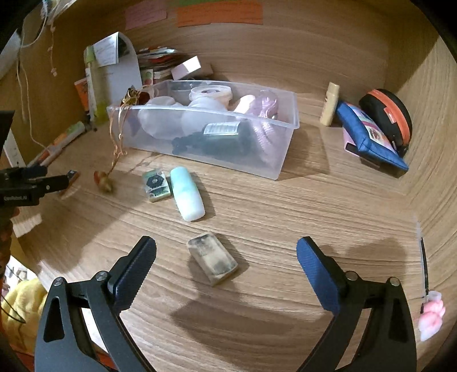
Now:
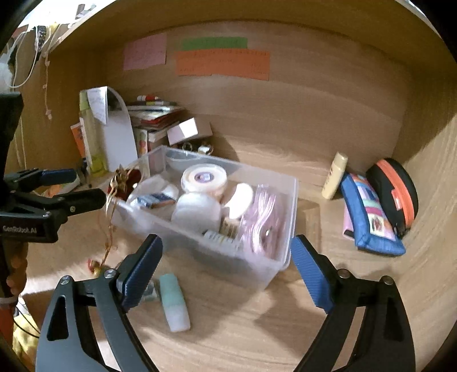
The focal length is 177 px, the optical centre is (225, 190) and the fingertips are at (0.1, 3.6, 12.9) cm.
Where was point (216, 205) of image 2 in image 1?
[224, 109]
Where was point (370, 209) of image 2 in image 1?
[366, 123]
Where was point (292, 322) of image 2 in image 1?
[313, 209]
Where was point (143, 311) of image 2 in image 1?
[151, 208]
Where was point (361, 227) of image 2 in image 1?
[360, 133]
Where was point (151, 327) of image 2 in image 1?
[160, 222]
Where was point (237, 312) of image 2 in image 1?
[254, 198]
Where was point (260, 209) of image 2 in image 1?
[263, 105]
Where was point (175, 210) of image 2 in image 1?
[185, 112]
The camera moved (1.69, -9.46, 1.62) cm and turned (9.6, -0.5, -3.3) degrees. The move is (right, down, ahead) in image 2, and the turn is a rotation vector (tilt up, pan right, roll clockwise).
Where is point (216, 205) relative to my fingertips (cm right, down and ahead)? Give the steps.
Match in image 1: (224, 109)
Lens distortion: too large to triangulate
Depth ≈ 22.4 cm
Right of the camera = (x − centre x) × depth / focal length = (216 − 225) × 22.4 / 177 = -1.1 cm
Down from the camera = (y − centre y) × depth / focal length = (205 − 190) × 22.4 / 177 = 1.9 cm
From the fingertips = (right, down, depth) − fingertips = (-1.1, 1.9, 22.4) − (0.1, 3.6, 12.9) = (-1.2, -1.7, 9.5) cm
Between the fingers? no
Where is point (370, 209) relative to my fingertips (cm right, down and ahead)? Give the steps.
Match in image 1: (366, 123)
Lens distortion: too large to triangulate
Depth ≈ 21.3 cm
Right of the camera ≈ 23.2 cm
Down from the camera ≈ 3.0 cm
From the fingertips = (right, down, depth) − fingertips = (23.2, 3.0, 21.3) − (0.1, 3.6, 12.9) = (23.1, -0.6, 8.4) cm
Between the fingers? no
